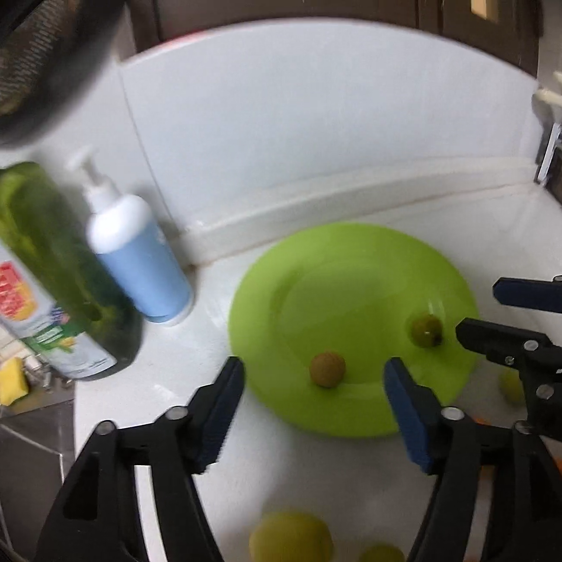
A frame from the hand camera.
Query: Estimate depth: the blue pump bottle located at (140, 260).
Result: 176 millimetres.
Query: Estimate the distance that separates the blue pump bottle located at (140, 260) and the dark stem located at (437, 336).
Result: 240 millimetres.
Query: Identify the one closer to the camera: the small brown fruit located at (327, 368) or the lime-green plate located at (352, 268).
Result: The small brown fruit.
